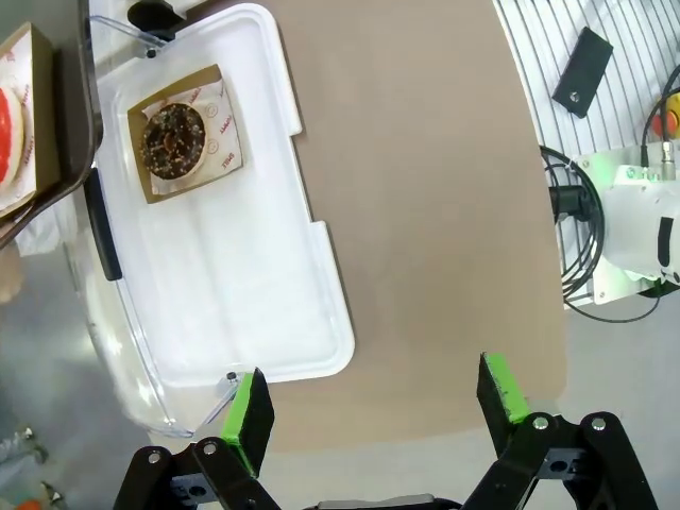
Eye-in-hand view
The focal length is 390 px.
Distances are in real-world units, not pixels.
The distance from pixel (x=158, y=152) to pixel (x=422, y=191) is 31.2 centimeters.
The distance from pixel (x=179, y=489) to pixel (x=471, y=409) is 44.5 centimeters.
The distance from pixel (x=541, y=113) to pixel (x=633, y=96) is 18.8 centimeters.
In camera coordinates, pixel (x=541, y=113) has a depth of 49.6 centimeters.
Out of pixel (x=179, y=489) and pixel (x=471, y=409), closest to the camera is pixel (x=179, y=489).
